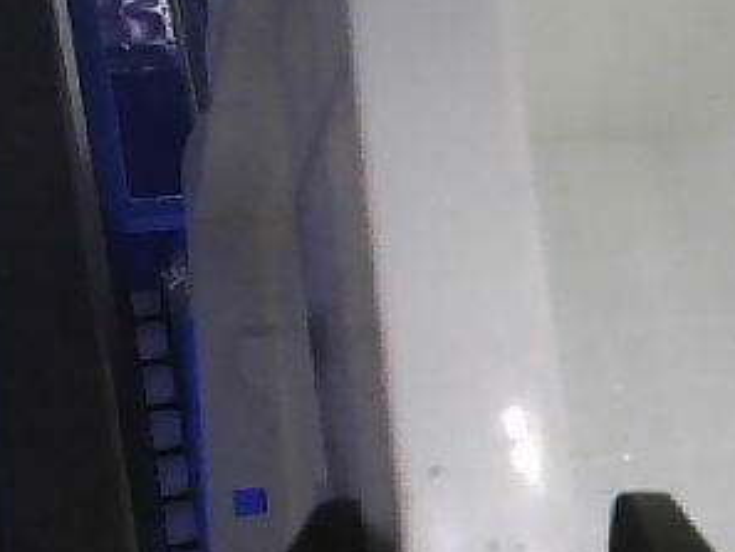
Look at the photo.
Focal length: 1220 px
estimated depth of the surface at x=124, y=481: 34.2 cm
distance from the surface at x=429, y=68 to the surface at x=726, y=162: 23.9 cm
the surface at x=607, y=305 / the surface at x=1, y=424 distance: 16.6 cm
